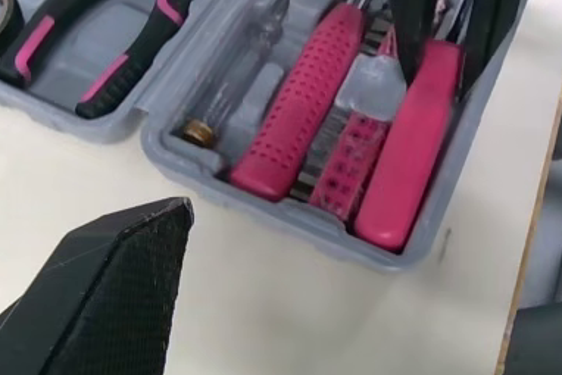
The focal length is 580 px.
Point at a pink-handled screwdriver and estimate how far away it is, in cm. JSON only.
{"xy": [267, 172], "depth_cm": 22.1}
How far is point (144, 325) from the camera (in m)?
0.08
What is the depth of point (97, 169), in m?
0.22
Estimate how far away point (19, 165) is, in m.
0.22
